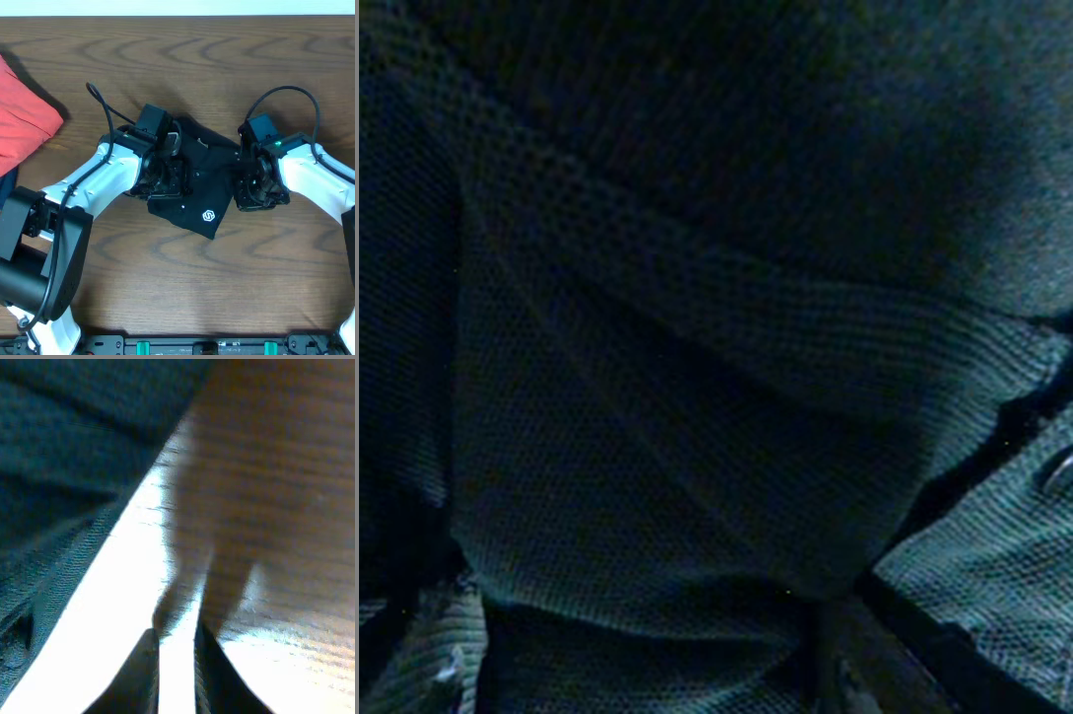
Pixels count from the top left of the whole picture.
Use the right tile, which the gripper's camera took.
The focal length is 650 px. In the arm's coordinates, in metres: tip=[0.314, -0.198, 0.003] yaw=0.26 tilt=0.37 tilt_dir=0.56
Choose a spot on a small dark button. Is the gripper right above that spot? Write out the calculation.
Small dark button: at (1071, 470)
Where the gripper would land: (640, 585)
Error right in the picture ≈ 0.054 m
Error up in the picture ≈ 0.021 m
Picture right, in the arm's axes = (cos(yaw), sin(yaw)) = (cos(0.26), sin(0.26)) = (0.966, 0.257)
Picture up, in the arm's axes = (-sin(yaw), cos(yaw)) = (-0.257, 0.966)
Move = error right × picture right + error up × picture up = 0.054 × (0.966, 0.257) + 0.021 × (-0.257, 0.966) = (0.047, 0.034) m
Target = tip + move = (0.314, -0.198) + (0.047, 0.034) = (0.361, -0.164) m
Length of the move = √(0.047² + 0.034²) = 0.058 m
Lined up (within 0.02 m)? 0.058 ≥ 0.02, so no
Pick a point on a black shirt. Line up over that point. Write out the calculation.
Black shirt: at (760, 237)
Where the gripper would land: (640, 585)
Error right in the picture ≈ 0.008 m
Error up in the picture ≈ 0.053 m
Picture right, in the arm's axes = (cos(yaw), sin(yaw)) = (cos(0.26), sin(0.26)) = (0.966, 0.257)
Picture up, in the arm's axes = (-sin(yaw), cos(yaw)) = (-0.257, 0.966)
Move = error right × picture right + error up × picture up = 0.008 × (0.966, 0.257) + 0.053 × (-0.257, 0.966) = (-0.006, 0.053) m
Target = tip + move = (0.314, -0.198) + (-0.006, 0.053) = (0.308, -0.145) m
Length of the move = √((-0.006)² + 0.053²) = 0.053 m
Lined up before moving (within 0.02 m)? 0.053 ≥ 0.02, so no
